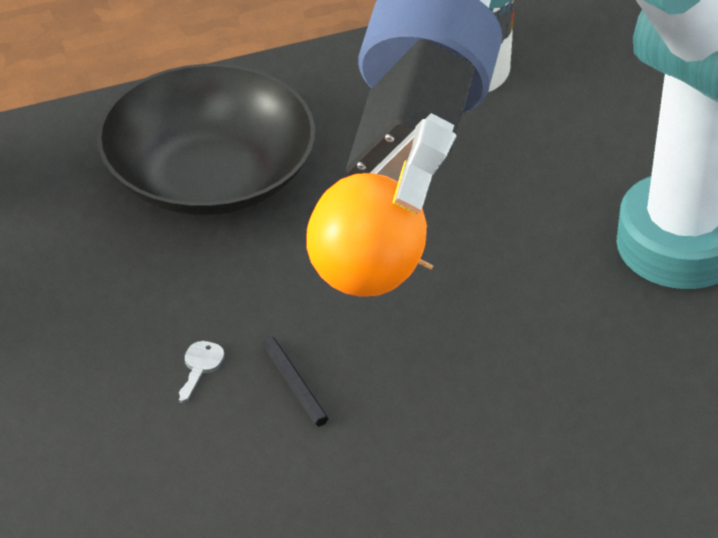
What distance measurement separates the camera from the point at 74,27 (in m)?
3.054

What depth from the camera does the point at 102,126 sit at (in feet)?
4.824

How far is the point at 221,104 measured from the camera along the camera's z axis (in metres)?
1.523

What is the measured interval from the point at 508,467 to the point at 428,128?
28.5cm

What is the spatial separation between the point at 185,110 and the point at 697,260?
1.266 ft

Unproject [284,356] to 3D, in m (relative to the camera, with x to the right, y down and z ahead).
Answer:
(-0.048, 0.056, 1.355)

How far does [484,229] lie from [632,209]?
0.342ft

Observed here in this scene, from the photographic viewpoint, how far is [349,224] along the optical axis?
3.573ft

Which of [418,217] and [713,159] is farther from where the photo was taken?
[713,159]

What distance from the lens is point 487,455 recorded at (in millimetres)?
1306

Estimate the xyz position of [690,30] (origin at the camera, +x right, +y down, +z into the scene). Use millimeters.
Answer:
(195, -140, 1246)

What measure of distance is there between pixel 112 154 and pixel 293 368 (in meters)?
0.228

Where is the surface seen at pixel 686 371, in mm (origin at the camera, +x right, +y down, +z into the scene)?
(209, 66, 1357)

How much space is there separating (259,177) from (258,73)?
80mm

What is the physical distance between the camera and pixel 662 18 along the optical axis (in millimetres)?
1233

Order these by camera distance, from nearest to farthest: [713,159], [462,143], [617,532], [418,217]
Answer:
[418,217] → [617,532] → [713,159] → [462,143]

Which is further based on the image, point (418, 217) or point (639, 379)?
point (639, 379)

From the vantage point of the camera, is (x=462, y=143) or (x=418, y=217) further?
(x=462, y=143)

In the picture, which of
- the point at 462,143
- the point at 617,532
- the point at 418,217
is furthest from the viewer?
the point at 462,143

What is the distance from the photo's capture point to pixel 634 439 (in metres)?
1.316

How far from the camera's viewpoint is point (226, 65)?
4.983 ft

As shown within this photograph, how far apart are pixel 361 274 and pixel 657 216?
0.364 m

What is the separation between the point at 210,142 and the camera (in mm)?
1511
